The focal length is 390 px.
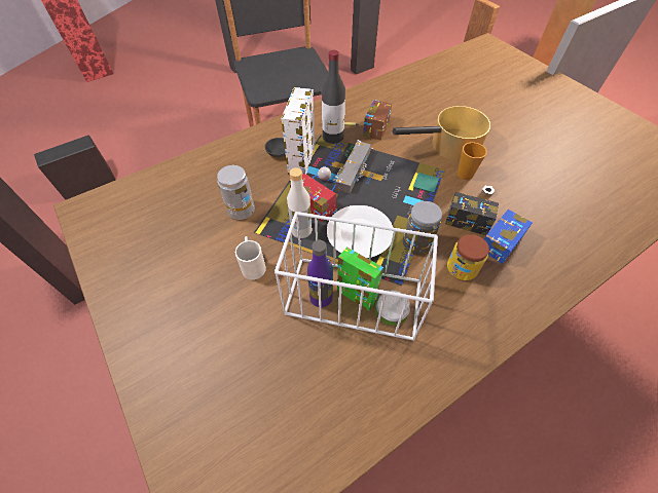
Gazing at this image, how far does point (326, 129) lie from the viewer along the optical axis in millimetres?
1306

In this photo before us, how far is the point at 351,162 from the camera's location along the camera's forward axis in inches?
48.71

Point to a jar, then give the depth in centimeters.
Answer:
(468, 257), 94.9 centimeters

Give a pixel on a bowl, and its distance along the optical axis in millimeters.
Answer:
(276, 147), 1328 millimeters

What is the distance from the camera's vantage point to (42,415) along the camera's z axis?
1.444m

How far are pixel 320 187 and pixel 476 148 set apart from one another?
51.1cm

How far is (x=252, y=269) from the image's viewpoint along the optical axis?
0.991 meters

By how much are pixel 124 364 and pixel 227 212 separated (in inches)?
19.01

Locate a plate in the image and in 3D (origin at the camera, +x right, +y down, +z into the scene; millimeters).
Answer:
[361, 231], at (94, -43, 1116)

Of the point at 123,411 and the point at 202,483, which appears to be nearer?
the point at 202,483

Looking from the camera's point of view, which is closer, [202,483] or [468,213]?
[202,483]

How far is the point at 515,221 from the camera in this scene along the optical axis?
106.3cm

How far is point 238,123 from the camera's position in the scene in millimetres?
2435

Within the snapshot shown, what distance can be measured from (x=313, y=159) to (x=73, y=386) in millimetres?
1279

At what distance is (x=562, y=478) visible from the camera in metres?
1.323

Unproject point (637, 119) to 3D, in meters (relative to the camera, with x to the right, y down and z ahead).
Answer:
(1.137, -0.467, 1.419)

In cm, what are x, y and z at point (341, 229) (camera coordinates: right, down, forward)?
(3.7, -4.9, 112.1)

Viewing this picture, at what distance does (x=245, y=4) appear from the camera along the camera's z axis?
1.821 m

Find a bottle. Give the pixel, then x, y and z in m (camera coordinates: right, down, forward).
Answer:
(333,103), at (0.015, -0.451, 1.213)

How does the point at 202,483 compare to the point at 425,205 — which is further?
the point at 425,205

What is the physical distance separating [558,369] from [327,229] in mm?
1151
